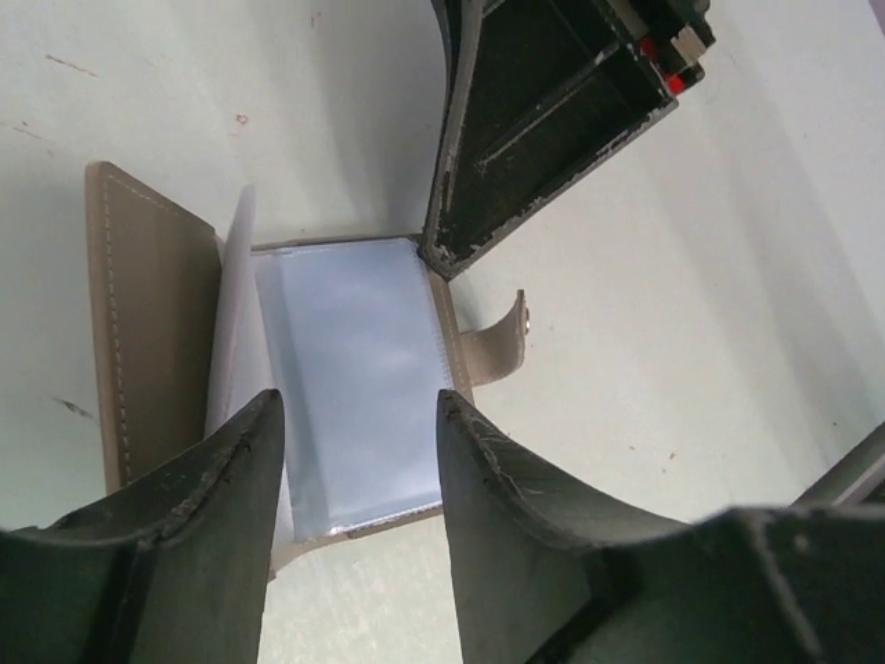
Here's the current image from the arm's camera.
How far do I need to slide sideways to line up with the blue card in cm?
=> 0.1 to the left
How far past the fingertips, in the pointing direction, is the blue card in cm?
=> 4.1
